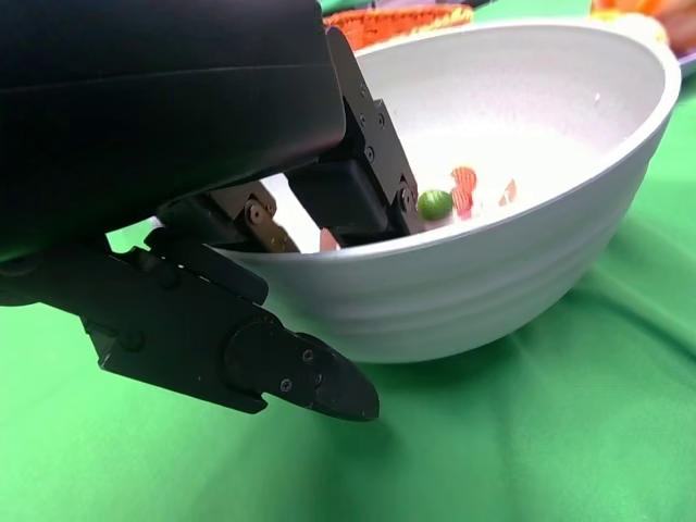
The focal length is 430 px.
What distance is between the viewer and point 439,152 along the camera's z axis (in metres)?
0.292

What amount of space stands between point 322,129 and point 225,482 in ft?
0.465

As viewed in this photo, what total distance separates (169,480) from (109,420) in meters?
0.054

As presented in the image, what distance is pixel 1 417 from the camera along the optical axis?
219 millimetres

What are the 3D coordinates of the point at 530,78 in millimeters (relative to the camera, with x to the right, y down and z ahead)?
(99, -104, 243)

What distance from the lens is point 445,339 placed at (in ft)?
0.513

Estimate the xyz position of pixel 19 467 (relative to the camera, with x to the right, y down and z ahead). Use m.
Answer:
(-0.153, 0.094, 0.192)

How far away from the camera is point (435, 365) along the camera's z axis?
0.185 meters

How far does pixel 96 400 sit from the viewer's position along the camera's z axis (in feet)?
0.701

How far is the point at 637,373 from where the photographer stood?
0.526 feet

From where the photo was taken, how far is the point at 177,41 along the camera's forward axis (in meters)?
0.070

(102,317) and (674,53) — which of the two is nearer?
(102,317)

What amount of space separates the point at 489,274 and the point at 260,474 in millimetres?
116

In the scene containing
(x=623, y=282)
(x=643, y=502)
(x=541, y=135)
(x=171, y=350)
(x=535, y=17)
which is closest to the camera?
(x=171, y=350)

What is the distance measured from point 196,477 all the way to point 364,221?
123 mm

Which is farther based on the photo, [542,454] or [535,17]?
[535,17]

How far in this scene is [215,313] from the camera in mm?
103
